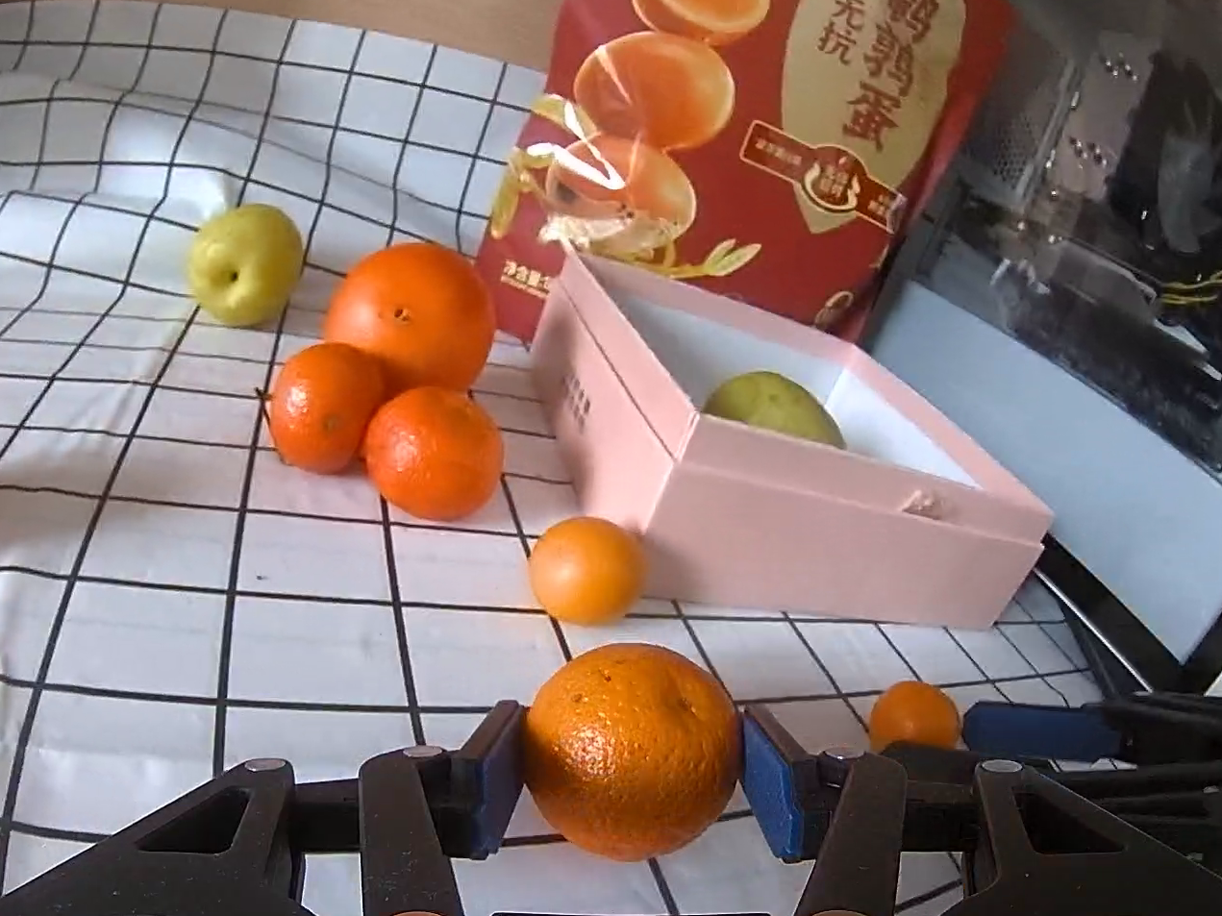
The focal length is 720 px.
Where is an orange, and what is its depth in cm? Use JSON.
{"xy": [633, 743], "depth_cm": 12.3}
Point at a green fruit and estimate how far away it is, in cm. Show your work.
Pixel: (766, 400)
Endpoints: (717, 387), (831, 416)
Span in pixels = sqrt((831 - 717)**2 + (416 - 387)**2) = 118 px
Actual span ~ 5.3 cm
Distance = focal length * actual span / span in pixels = 720 * 5.3 / 118 = 32.3 cm
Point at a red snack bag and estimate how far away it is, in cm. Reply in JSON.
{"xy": [760, 87], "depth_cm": 33.7}
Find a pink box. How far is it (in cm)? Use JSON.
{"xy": [905, 526], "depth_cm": 25.4}
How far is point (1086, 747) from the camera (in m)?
0.19
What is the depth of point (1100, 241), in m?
0.35
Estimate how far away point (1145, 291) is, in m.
0.33
